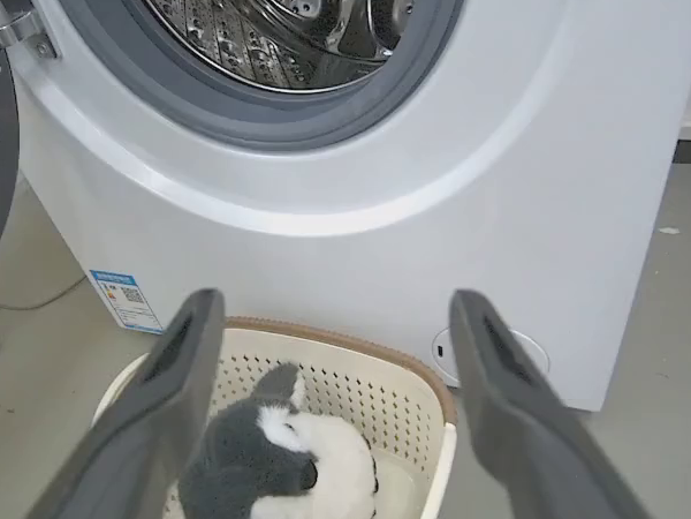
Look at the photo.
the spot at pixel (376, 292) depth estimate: 0.56 m
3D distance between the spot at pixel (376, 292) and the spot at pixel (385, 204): 0.10 m
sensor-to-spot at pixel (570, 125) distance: 0.39 m
